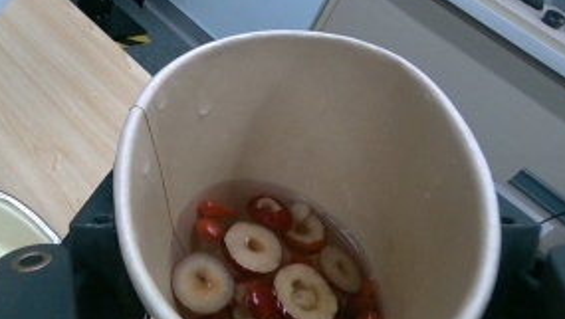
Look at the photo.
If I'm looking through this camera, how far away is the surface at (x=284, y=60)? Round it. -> 0.10 meters
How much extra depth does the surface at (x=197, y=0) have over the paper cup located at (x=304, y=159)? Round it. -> 1.59 meters
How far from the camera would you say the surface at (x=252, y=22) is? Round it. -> 1.62 meters
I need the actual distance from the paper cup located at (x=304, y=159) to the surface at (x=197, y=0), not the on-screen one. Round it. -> 1.75 meters
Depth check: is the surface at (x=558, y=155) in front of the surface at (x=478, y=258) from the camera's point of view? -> no
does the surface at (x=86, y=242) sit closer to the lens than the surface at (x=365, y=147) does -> yes
